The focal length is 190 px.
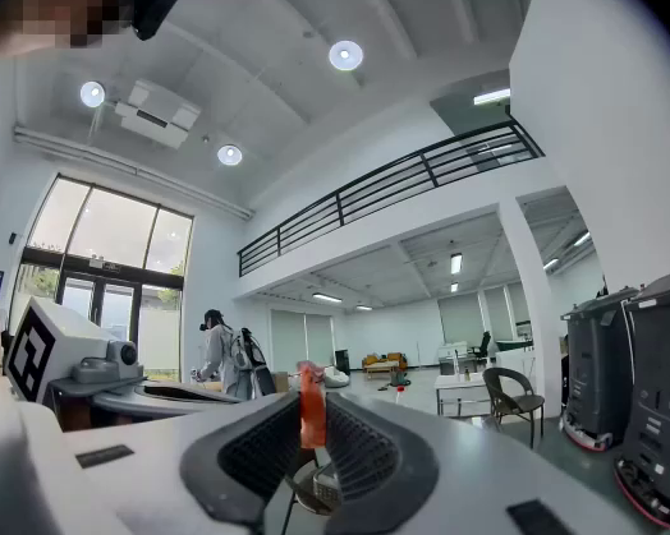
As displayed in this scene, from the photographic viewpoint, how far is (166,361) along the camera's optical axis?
254.7 centimetres

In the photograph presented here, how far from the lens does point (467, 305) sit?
555.0 centimetres

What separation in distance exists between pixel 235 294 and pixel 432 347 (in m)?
6.012

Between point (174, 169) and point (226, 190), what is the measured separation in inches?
52.35

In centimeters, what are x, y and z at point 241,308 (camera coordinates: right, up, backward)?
(-212.6, -89.5, -398.9)

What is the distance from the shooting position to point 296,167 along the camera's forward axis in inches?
150.82

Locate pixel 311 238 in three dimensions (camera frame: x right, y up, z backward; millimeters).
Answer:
(-396, 503, -3271)

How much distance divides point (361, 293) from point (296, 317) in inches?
79.51

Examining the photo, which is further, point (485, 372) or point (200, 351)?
point (200, 351)

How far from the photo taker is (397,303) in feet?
21.354

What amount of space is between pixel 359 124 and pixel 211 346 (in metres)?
4.130

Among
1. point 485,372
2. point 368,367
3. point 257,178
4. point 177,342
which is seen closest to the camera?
point 485,372

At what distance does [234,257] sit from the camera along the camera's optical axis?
13.858ft

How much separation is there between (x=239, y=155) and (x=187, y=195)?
1.531m

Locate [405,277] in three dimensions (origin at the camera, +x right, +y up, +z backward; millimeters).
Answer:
(1646, -214, -4393)

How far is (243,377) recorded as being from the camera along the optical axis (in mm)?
1298

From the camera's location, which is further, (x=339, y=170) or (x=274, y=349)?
(x=274, y=349)

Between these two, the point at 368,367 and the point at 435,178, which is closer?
the point at 435,178

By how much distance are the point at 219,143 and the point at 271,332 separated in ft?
15.212

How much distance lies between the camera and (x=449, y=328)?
5.659 m

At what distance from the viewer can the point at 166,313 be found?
2870 millimetres

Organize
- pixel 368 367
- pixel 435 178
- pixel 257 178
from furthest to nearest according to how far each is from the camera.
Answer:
pixel 368 367
pixel 257 178
pixel 435 178

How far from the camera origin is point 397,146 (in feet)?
9.338
